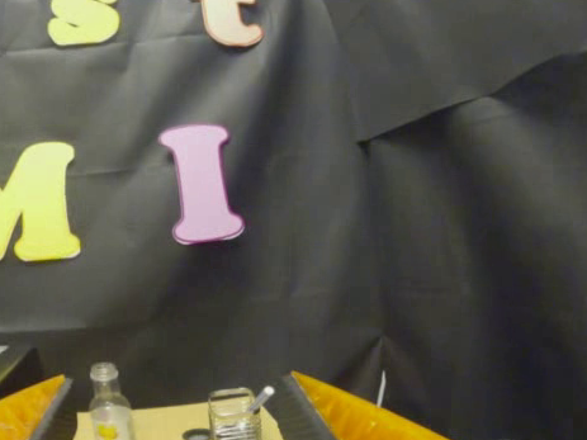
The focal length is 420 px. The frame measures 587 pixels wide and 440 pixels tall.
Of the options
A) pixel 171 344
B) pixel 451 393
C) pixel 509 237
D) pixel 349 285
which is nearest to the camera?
pixel 509 237

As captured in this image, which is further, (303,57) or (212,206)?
(303,57)

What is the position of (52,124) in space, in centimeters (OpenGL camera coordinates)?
(-54.7, 26.2, -80.5)

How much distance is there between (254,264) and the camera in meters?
0.957

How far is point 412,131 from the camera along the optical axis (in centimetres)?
88.8

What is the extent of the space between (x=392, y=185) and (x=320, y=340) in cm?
46.1

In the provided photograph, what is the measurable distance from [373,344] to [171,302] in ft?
1.780

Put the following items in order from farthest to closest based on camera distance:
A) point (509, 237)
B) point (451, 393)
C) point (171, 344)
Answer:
1. point (171, 344)
2. point (451, 393)
3. point (509, 237)

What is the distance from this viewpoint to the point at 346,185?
1039mm

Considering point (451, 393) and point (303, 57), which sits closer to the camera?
point (451, 393)

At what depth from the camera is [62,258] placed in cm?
78.0

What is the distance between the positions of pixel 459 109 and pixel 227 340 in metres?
0.764

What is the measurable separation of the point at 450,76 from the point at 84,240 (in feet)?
2.903

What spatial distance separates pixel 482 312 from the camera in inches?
28.18

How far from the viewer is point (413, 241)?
0.905m

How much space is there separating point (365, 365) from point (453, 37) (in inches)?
35.73

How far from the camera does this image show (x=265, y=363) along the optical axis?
938mm

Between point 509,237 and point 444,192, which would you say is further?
point 444,192

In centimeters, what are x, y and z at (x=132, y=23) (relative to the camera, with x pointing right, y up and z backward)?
(-39.2, 60.9, -91.7)

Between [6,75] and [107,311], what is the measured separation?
71.4cm

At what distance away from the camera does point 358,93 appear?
1055mm

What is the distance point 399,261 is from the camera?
37.51 inches

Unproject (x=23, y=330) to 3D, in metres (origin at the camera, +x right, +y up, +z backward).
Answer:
(-0.575, -0.284, -0.718)
